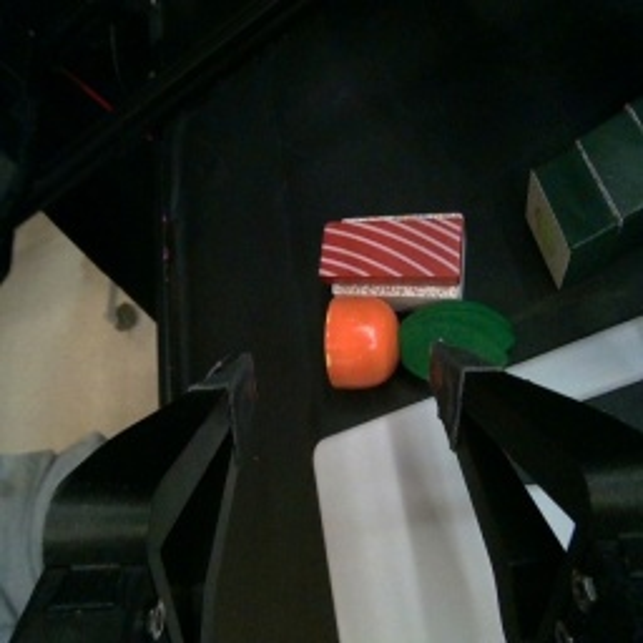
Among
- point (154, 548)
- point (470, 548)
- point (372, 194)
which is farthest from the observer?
point (372, 194)

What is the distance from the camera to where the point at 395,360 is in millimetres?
209

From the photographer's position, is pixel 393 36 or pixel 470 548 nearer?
pixel 470 548

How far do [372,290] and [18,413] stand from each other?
1606 millimetres

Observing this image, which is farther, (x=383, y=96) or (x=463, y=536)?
(x=383, y=96)

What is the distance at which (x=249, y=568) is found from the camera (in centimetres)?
22.3

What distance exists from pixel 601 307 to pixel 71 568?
219mm

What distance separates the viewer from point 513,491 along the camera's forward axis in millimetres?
111

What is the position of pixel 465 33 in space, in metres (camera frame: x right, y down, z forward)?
(0.098, -0.146, 0.263)

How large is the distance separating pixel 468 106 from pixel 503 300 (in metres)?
0.101

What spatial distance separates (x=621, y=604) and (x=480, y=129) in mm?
219

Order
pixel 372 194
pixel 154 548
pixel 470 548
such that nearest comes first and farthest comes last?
1. pixel 154 548
2. pixel 470 548
3. pixel 372 194

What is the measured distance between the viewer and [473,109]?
0.245 meters

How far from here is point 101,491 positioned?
0.242ft

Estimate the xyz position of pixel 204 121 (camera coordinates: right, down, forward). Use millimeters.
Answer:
(-104, -134, 350)

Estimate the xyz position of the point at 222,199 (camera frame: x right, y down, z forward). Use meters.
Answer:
(-0.078, -0.073, 0.313)

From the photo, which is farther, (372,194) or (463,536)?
(372,194)

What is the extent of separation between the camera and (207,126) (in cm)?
34.7

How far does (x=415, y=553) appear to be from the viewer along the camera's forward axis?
19.0cm

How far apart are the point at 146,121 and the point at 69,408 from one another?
3.835ft

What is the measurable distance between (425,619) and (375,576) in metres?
0.027

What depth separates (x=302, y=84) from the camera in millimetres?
314

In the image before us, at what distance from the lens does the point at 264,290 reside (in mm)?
272
